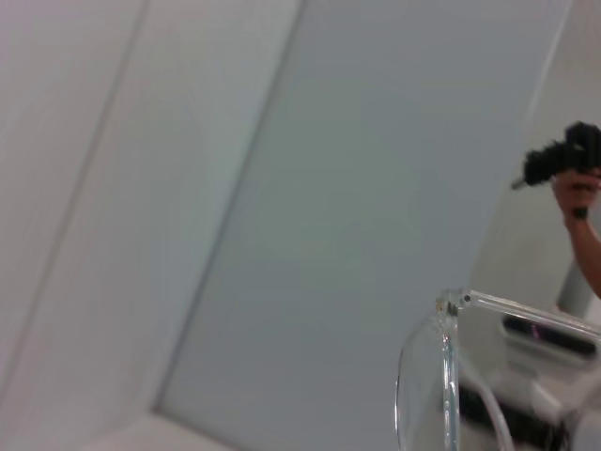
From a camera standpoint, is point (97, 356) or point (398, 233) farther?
point (398, 233)

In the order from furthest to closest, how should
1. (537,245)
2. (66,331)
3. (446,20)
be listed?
1. (537,245)
2. (446,20)
3. (66,331)

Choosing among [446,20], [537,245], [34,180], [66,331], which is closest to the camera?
[34,180]

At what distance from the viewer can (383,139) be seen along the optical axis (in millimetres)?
856

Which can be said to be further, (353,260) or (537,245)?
(537,245)

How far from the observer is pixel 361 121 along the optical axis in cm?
86.4

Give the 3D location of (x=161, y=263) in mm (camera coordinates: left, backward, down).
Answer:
(178, -773, 48)

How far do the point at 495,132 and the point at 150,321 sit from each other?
0.561m

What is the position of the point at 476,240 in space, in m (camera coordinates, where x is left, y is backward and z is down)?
(-0.264, -0.830, 0.017)

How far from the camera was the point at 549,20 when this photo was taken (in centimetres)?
81.8

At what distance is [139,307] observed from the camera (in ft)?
2.509

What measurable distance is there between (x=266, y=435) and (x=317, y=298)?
0.757ft

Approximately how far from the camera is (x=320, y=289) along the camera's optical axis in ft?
2.877

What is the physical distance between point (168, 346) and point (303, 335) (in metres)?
0.215

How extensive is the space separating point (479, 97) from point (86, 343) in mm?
624

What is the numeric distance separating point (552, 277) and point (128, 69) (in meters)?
1.281

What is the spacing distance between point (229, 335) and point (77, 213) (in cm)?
40.7

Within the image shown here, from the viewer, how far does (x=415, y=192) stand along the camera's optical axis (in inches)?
33.29

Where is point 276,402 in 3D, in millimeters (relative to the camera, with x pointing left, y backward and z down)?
(28, -894, 272)

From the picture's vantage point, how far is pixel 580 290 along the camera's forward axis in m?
1.469

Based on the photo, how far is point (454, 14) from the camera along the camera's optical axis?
0.845m

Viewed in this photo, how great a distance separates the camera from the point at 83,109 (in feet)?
1.693

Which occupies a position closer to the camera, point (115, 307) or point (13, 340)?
point (13, 340)
